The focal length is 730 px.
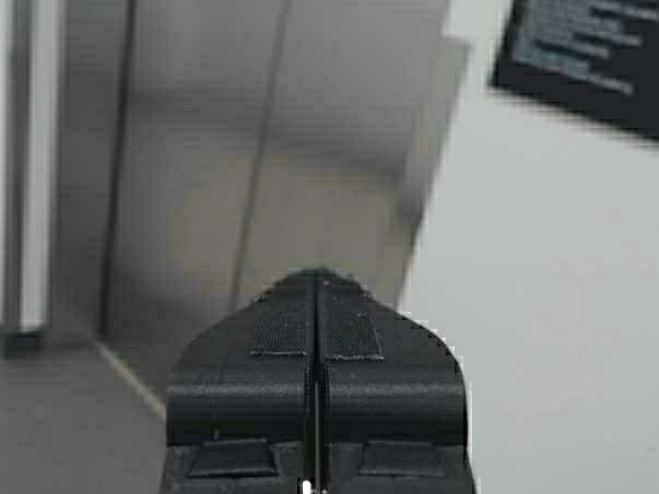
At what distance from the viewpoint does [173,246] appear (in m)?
1.61

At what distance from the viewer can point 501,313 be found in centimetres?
76.8

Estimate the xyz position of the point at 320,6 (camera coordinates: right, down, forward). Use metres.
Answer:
(-0.014, -0.391, 1.190)

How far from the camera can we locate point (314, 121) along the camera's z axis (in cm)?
124.4

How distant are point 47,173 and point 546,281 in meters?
1.32

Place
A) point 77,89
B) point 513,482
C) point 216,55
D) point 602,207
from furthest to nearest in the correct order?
1. point 77,89
2. point 216,55
3. point 513,482
4. point 602,207

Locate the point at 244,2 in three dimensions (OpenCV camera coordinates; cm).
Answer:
(-15.5, -44.5, 133.5)

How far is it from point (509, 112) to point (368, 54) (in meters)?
0.45

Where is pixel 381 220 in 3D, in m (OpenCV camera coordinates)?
(0.082, -0.042, 1.137)

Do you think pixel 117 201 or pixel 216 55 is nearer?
pixel 216 55

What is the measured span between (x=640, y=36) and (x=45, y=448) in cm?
138.0

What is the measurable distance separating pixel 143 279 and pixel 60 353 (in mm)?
349

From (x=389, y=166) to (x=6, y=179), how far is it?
3.233 ft

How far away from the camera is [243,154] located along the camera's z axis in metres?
1.40

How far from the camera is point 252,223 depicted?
1400mm

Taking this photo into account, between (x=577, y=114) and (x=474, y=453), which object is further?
(x=474, y=453)

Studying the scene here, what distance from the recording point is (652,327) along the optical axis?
2.153 ft

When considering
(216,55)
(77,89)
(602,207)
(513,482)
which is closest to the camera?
(602,207)

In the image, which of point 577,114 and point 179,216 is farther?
point 179,216

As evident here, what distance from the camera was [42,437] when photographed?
1551mm

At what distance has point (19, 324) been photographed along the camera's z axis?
1795 millimetres

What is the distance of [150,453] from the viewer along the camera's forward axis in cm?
158.5

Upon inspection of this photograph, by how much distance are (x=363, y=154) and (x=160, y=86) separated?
1.996ft
